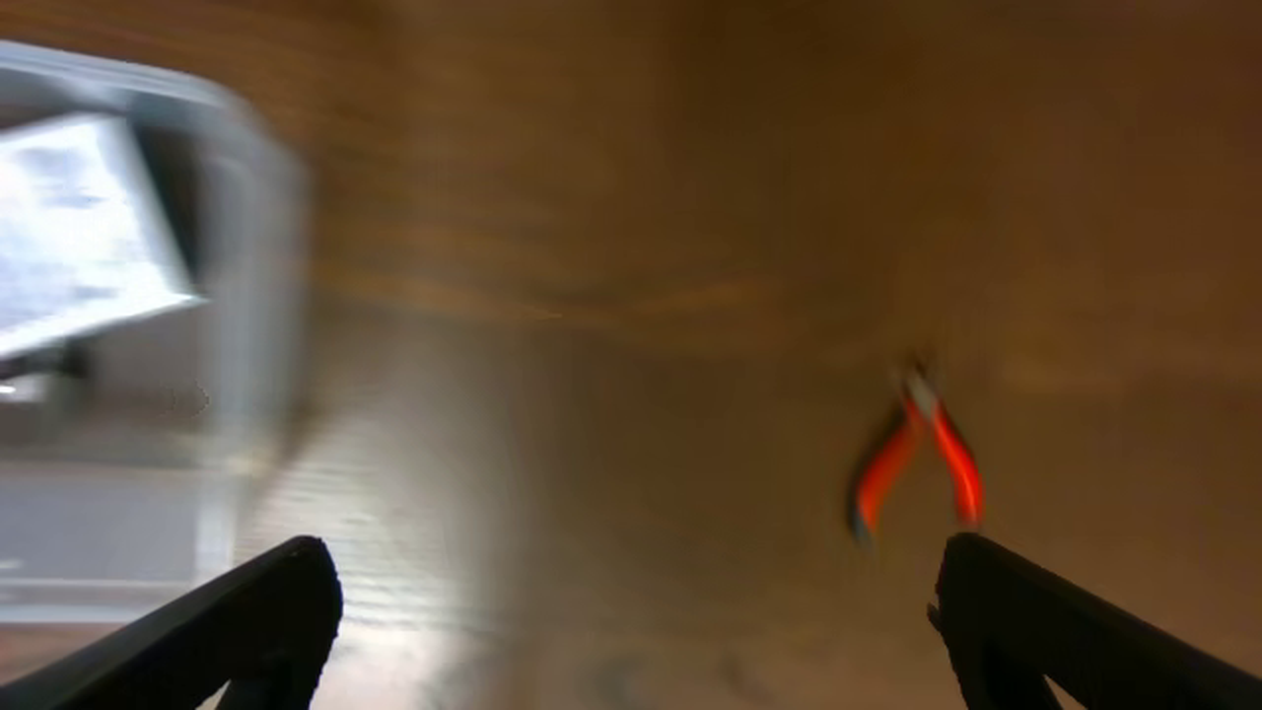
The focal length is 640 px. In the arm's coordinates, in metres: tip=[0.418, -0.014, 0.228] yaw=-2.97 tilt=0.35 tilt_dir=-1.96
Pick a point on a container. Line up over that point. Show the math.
Container: pixel (121, 490)
Going straight down, the gripper lands at: (539, 359)
Error right in the image ≈ -0.200 m
Error up in the image ≈ -0.060 m
Image right, in the arm's axes = (cos(yaw), sin(yaw)) = (cos(-2.97), sin(-2.97)) = (-0.985, -0.171)
Image up, in the arm's axes = (-sin(yaw), cos(yaw)) = (0.171, -0.985)
Move = error right × image right + error up × image up = -0.200 × (-0.985, -0.171) + (-0.060) × (0.171, -0.985) = (0.187, 0.093) m
Goal = tip + move = (0.418, -0.014) + (0.187, 0.093) = (0.605, 0.079) m
Distance to move = √(0.187² + 0.093²) = 0.209 m
Lined up before the move (within 0.02 m)? 0.209 ≥ 0.02, so no
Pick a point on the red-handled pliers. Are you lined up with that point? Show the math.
Red-handled pliers: pixel (921, 413)
Going straight down, the gripper lands at: (539, 359)
Error right in the image ≈ 0.216 m
Error up in the image ≈ -0.034 m
Image right, in the arm's axes = (cos(yaw), sin(yaw)) = (cos(-2.97), sin(-2.97)) = (-0.985, -0.171)
Image up, in the arm's axes = (-sin(yaw), cos(yaw)) = (0.171, -0.985)
Move = error right × image right + error up × image up = 0.216 × (-0.985, -0.171) + (-0.034) × (0.171, -0.985) = (-0.219, -0.003) m
Goal = tip + move = (0.418, -0.014) + (-0.219, -0.003) = (0.199, -0.017) m
Distance to move = √((-0.219)² + (-0.003)²) = 0.219 m
Lined up (within 0.02 m)? 0.219 ≥ 0.02, so no
